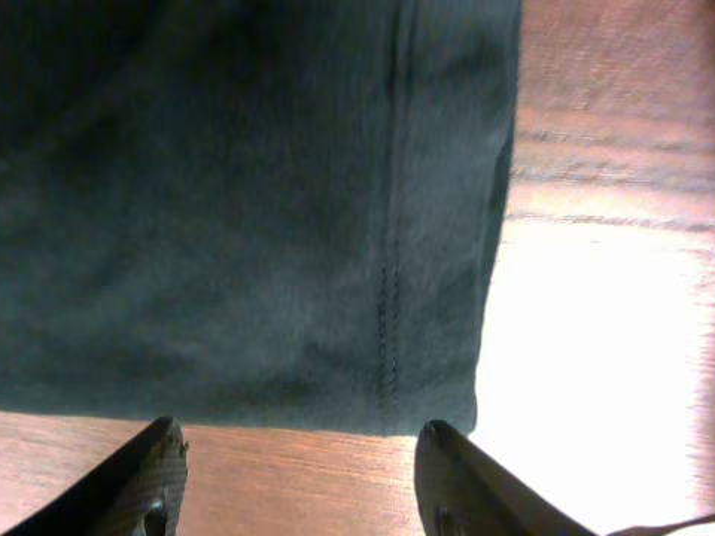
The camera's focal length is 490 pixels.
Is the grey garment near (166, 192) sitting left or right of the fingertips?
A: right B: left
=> B
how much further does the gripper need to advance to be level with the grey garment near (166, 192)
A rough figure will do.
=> 0.06 m
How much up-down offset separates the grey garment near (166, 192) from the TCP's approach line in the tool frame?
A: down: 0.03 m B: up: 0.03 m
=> B
